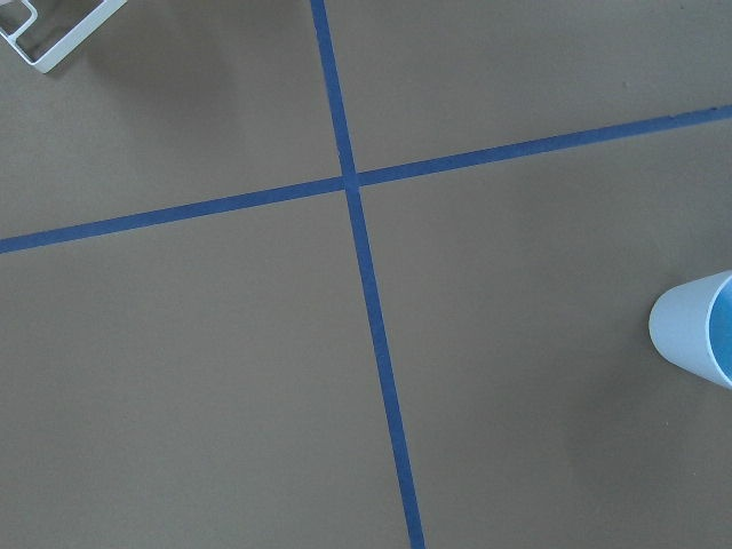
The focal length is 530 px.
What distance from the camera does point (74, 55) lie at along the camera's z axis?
38.3 cm

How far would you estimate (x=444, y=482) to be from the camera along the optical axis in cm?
37.0

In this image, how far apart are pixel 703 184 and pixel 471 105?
0.173 metres

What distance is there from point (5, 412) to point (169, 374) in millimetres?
120

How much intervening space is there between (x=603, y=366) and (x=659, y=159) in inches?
5.98

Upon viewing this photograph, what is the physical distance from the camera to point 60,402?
374 millimetres

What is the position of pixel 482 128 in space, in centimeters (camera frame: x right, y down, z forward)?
(8.2, -10.6, 37.8)

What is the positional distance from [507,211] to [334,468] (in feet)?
0.713

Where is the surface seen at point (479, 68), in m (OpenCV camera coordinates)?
(0.081, -0.150, 0.379)

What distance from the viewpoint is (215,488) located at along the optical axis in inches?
14.59

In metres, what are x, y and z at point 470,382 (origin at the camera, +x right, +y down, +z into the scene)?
(0.073, 0.073, 0.372)

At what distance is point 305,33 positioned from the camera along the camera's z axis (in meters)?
0.382

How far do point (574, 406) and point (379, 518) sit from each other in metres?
0.157

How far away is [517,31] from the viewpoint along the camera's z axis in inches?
14.97

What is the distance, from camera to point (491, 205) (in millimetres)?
376

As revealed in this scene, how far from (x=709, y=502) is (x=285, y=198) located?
36.5 cm

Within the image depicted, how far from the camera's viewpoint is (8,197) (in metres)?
0.379

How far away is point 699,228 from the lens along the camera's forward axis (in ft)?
1.227
